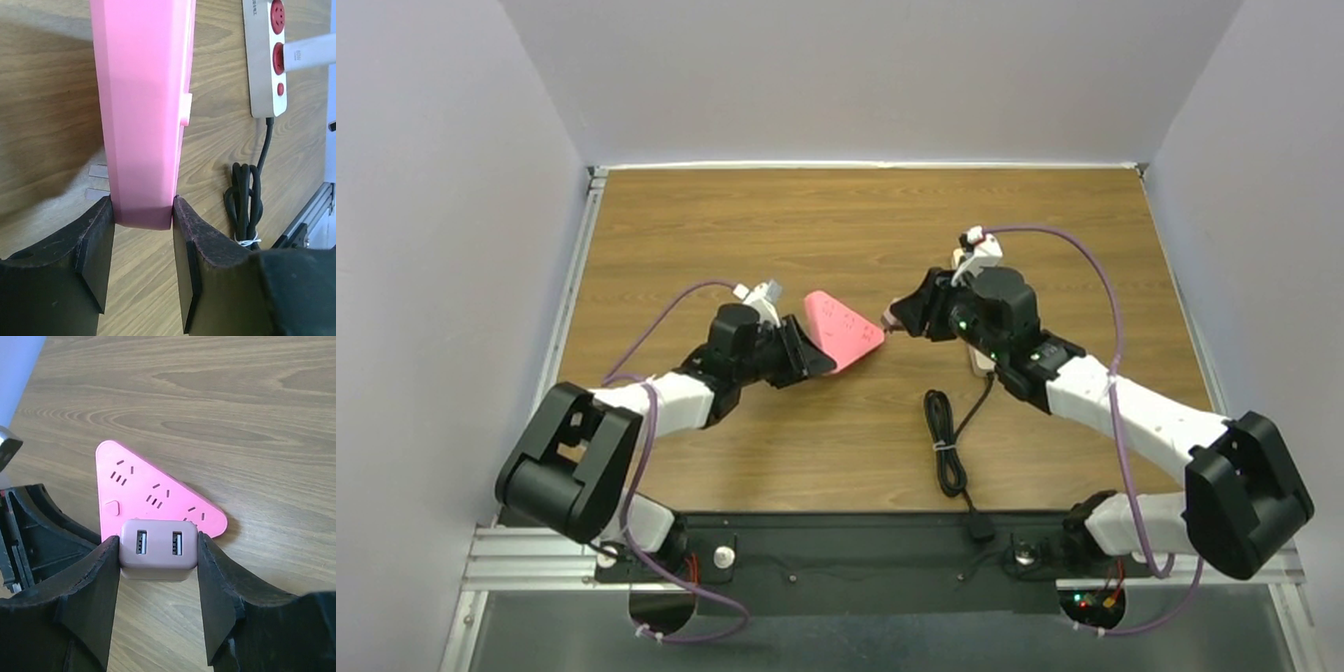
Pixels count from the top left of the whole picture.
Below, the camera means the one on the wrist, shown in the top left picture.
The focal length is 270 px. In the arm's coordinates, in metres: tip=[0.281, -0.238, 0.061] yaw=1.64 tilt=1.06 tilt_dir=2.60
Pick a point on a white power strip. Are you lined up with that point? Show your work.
White power strip: pixel (263, 84)
Where the gripper would land if lowered vertically: (143, 201)
Gap right in the picture ≈ 0.226 m
Gap up in the picture ≈ 0.102 m
Picture right, in the arm's axes = (cos(yaw), sin(yaw)) = (cos(1.64), sin(1.64)) = (-0.069, 0.998)
Picture up, in the arm's axes = (-sin(yaw), cos(yaw)) = (-0.998, -0.069)
Move = gap right · picture right + gap up · picture up = 0.226 · (-0.069, 0.998) + 0.102 · (-0.998, -0.069) = (-0.117, 0.219) m
New position = tip + move = (0.281, -0.238) + (-0.117, 0.219) = (0.164, -0.019) m
Length of the move = √((-0.117)² + 0.219²) = 0.248 m
Lined up (within 0.02 m)? 0.248 ≥ 0.02, so no
